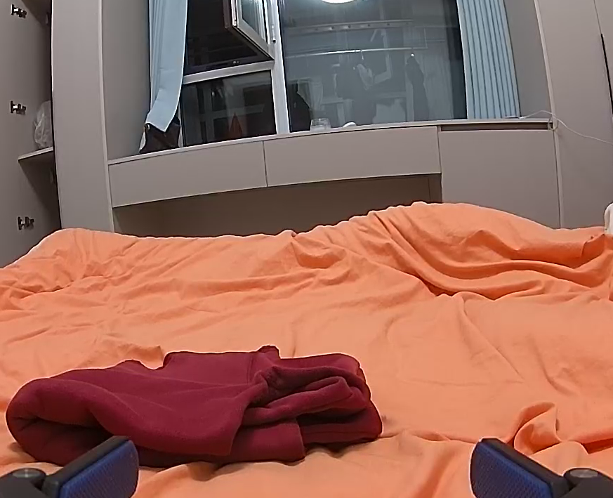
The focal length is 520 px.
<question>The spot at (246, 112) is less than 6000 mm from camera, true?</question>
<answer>Yes</answer>
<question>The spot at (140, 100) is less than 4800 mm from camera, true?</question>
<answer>Yes</answer>
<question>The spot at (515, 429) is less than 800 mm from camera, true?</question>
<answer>Yes</answer>
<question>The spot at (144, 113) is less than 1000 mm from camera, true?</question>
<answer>No</answer>
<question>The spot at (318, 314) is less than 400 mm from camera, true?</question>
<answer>No</answer>
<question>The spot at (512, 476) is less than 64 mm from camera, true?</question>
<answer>No</answer>
